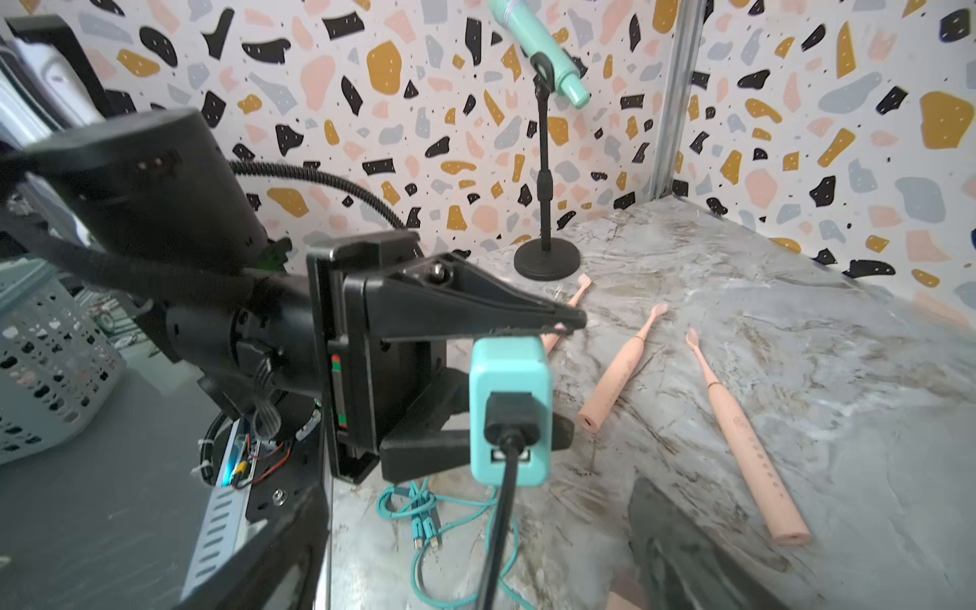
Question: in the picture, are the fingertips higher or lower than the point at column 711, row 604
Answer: Higher

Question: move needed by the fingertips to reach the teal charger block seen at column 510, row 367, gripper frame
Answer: Right 0.008 m, up 0.024 m, forward 0.024 m

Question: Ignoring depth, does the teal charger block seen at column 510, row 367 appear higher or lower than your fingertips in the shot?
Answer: Higher

